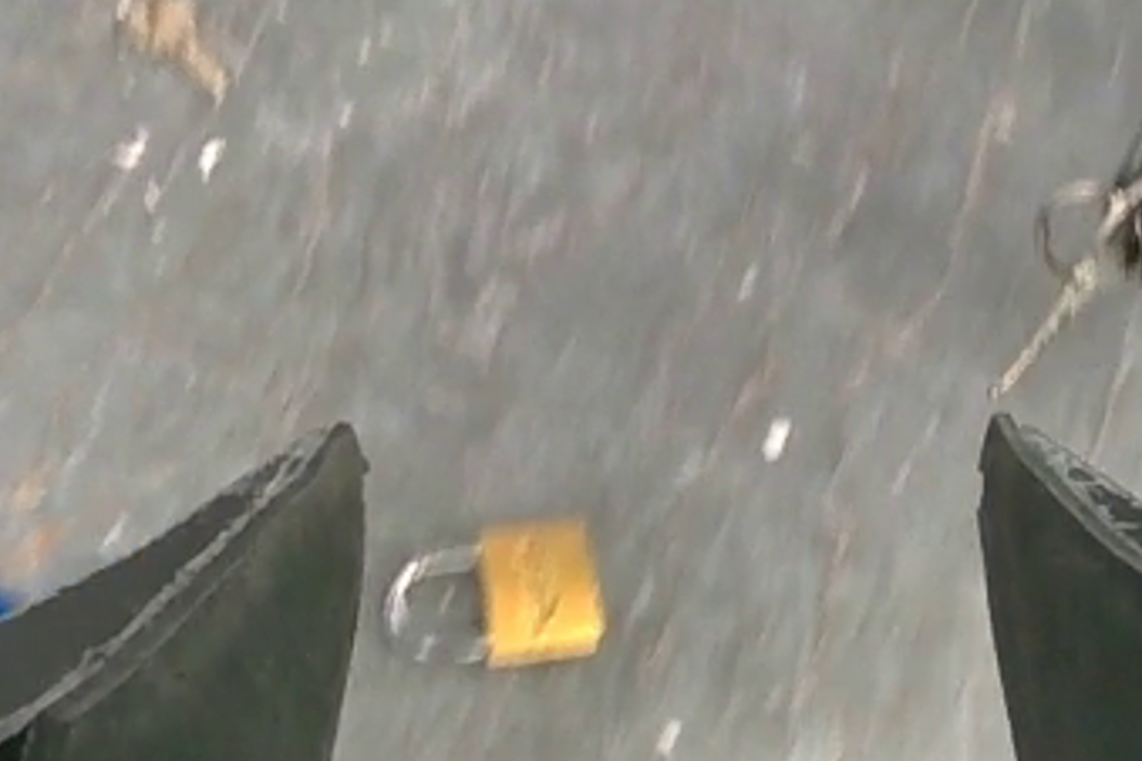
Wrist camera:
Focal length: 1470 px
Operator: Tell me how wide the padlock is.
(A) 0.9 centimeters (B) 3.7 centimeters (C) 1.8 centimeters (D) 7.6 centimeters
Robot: (B)
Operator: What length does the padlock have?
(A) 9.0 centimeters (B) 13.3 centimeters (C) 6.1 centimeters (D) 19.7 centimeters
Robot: (C)
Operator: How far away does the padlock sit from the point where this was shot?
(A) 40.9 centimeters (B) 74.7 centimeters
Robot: (A)
